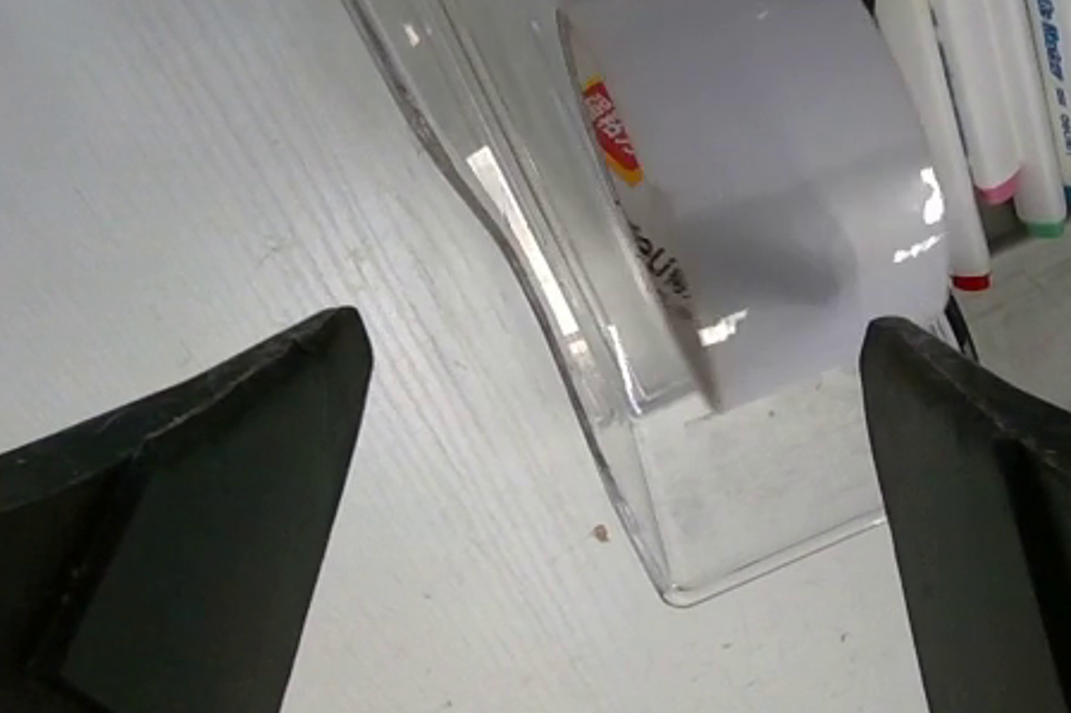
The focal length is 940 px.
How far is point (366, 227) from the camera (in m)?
0.227
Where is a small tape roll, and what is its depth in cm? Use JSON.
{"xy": [754, 125], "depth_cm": 13.4}
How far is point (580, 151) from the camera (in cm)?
23.0
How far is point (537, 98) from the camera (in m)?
0.222
